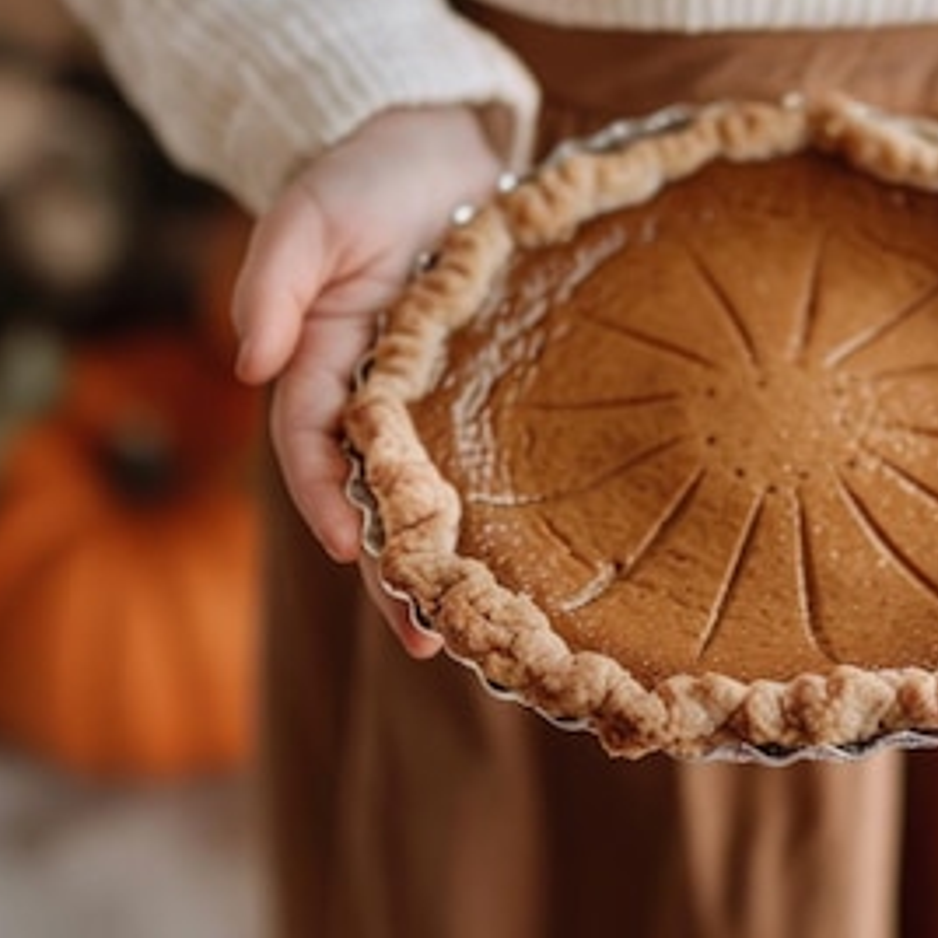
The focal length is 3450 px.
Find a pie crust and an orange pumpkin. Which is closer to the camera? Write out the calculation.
Pie crust: pixel (778, 435), depth ≈ 84.8 cm
Orange pumpkin: pixel (110, 572), depth ≈ 138.6 cm
Compare the depths: 84.8 < 138.6
Closer to the camera: pie crust
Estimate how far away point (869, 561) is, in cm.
82.3
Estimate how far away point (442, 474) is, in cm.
84.4
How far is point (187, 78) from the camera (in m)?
0.918
